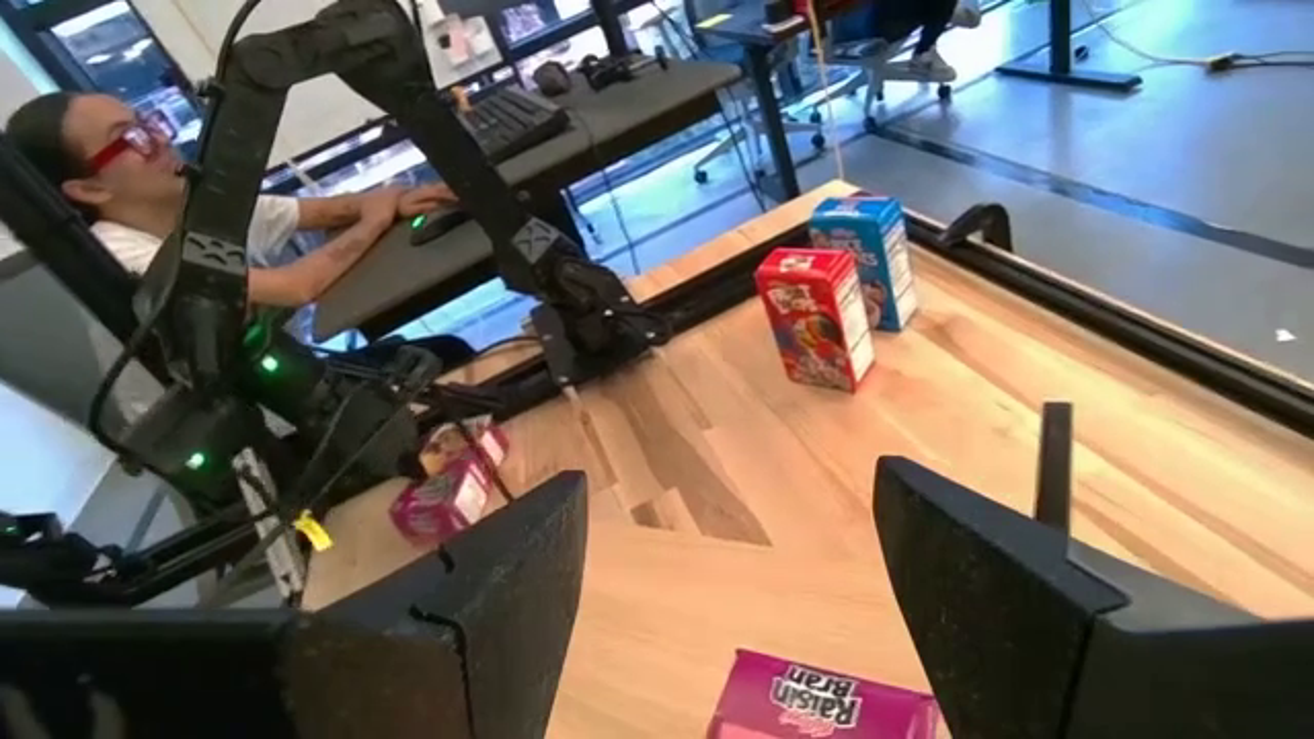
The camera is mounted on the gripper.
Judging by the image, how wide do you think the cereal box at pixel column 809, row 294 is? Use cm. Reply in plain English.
Something like 7.9 centimeters.
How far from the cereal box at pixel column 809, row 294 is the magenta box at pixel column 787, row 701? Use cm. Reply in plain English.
37.3 centimeters
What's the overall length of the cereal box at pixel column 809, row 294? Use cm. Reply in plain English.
Roughly 12.9 centimeters.
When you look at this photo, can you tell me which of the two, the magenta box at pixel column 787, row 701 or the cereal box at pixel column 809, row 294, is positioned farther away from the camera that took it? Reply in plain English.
The cereal box is deeper.
